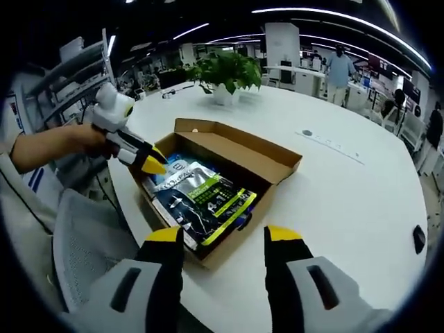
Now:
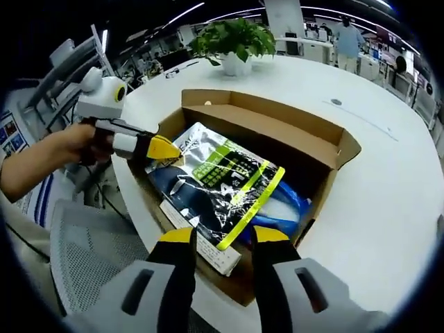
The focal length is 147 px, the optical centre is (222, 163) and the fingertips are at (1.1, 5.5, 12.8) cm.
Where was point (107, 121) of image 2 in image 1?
[115, 134]
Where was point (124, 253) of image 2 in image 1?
[117, 244]
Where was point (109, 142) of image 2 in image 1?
[115, 151]
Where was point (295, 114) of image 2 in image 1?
[264, 145]
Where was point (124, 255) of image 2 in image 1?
[117, 246]
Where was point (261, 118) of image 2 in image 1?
[237, 148]
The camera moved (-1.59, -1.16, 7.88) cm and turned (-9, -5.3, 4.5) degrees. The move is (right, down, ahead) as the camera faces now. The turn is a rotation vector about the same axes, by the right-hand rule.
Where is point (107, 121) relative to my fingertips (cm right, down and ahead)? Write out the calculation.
Same point in image 1: (115, 134)
Lens distortion: too large to triangulate
Estimated depth ≈ 15.6 cm
Right of the camera ≈ -16.7 cm
Down from the camera ≈ -6.2 cm
Offset = (right, down, depth) - fingertips = (-16.7, -6.2, 15.6) - (1.1, 5.5, 12.8) = (-17.8, -11.7, 2.8) cm
Between the fingers? no
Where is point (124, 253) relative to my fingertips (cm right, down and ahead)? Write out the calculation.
Same point in image 1: (117, 244)
Lens distortion: large, but it mostly cancels out here
With the camera's turn undone = (117, 244) rotated by (9, 5.3, -4.5) degrees = (148, 219)
Parallax in y = 219 - 253 = -34 px
Pixels from centre = 219 - 163 = 56 px
Depth = (focal length × move down - pixels from centre × move ahead) / parallax = (147 × (-1.16) - 56 × 7.88) / (-34) = (-170.52 - 441.28) / (-34) = -611.8 / (-34) = 18.0 cm
Right of the camera ≈ -17.6 cm
Down from the camera ≈ 16.1 cm
Offset = (right, down, depth) - fingertips = (-17.6, 16.1, 18.0) - (1.1, 5.5, 12.8) = (-18.7, 10.6, 5.2) cm
Between the fingers? no
